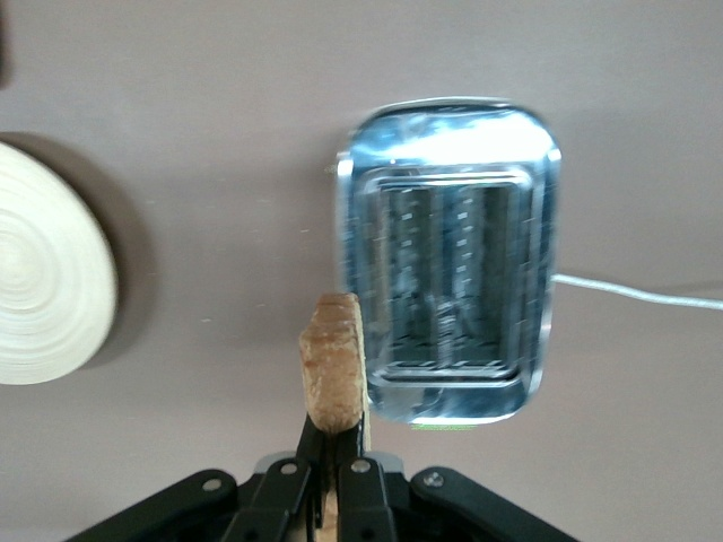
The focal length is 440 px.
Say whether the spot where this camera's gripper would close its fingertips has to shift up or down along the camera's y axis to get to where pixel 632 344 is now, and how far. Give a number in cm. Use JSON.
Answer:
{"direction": "down", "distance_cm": 2.5}

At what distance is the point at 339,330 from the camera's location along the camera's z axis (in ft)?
0.450

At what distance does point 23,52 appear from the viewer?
18.13 inches

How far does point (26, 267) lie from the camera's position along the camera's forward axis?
0.518 m

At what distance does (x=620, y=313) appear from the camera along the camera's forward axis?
50.1 centimetres

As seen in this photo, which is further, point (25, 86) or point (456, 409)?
point (25, 86)

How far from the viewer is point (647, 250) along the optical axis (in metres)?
0.476

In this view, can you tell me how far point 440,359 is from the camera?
35.1 centimetres

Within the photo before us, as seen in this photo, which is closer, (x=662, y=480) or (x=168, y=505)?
(x=168, y=505)

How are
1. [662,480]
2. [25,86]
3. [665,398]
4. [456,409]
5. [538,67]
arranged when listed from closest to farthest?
[456,409] → [538,67] → [25,86] → [665,398] → [662,480]

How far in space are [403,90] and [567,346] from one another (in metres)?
0.348

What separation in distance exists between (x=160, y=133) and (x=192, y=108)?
0.047m

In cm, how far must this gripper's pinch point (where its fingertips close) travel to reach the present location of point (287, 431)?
46.0

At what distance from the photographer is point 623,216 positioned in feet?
1.532

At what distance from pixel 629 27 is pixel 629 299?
28.1 centimetres

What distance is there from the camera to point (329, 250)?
0.503m

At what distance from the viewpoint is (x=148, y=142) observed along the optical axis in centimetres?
48.1

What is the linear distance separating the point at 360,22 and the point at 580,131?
24.7 centimetres

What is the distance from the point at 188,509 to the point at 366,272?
231mm

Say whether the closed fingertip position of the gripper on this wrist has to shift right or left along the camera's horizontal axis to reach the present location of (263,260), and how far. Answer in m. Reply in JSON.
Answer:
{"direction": "left", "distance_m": 0.107}

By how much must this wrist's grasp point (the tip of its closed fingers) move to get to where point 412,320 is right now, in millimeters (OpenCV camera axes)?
(51, -21, 196)

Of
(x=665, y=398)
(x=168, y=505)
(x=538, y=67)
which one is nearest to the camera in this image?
(x=168, y=505)

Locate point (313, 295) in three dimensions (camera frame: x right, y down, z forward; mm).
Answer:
(-61, 27, 522)

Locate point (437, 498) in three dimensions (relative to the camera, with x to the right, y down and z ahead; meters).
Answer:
(0.017, 0.053, 0.102)

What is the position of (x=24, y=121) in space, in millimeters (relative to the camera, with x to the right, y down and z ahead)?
(-380, -169, 484)

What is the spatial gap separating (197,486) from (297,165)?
0.408m

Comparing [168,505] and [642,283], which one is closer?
[168,505]
